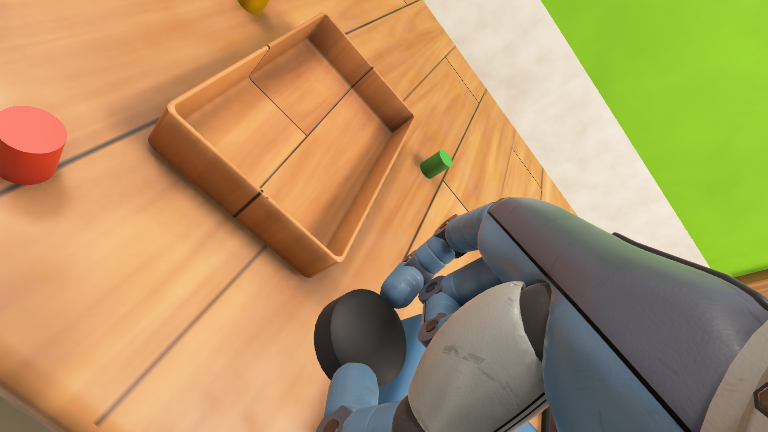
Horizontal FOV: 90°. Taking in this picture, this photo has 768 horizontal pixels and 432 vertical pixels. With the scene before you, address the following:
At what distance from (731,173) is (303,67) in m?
1.99

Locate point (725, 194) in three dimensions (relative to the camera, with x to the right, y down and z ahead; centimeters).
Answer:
(150.3, -9.5, 169.9)

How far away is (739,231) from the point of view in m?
1.76

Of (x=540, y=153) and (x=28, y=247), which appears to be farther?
(x=540, y=153)

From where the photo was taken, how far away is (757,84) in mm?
1452

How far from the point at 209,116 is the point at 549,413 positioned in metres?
0.50

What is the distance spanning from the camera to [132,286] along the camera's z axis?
0.23 m

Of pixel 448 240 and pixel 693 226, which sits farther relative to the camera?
pixel 693 226

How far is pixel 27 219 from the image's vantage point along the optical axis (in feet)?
0.69

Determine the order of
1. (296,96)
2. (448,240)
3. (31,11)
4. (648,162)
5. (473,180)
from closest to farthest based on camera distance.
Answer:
(448,240)
(31,11)
(296,96)
(473,180)
(648,162)

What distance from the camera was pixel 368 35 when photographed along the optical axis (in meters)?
0.58

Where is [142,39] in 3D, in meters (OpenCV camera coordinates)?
(-0.191, -0.140, 0.306)

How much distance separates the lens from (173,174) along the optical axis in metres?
0.28

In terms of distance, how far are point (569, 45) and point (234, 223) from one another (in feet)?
5.64

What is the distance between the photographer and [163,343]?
230 mm

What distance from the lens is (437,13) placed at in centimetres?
169.8

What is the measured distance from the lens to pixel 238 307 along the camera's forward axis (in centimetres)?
27.0

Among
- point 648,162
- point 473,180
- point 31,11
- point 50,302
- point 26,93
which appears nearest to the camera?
point 50,302

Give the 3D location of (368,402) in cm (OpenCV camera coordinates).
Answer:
(-0.5, 5.5, 11.4)

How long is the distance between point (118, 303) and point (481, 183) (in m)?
0.54

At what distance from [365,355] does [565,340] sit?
0.275 ft

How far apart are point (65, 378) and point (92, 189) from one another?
10.9cm

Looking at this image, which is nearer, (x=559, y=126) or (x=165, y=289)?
(x=165, y=289)
